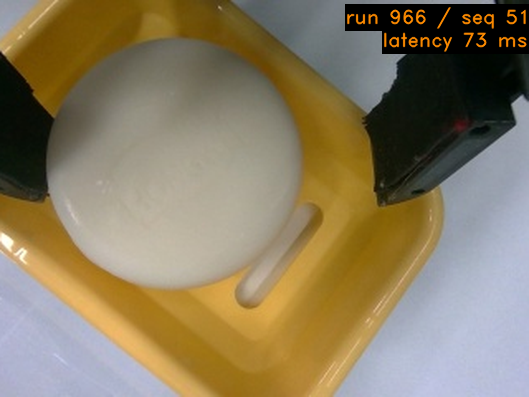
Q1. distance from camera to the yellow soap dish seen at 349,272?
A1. 116 mm

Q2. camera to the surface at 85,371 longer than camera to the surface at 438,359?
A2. No

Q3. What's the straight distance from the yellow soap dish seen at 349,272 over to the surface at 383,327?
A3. 37 mm

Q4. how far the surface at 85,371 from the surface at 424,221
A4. 119 mm

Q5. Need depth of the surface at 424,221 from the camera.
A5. 103 mm

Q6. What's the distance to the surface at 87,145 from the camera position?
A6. 78 mm

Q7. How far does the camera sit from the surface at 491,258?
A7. 147 mm

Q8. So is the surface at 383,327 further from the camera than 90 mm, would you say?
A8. Yes

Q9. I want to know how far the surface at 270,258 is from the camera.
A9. 124 mm

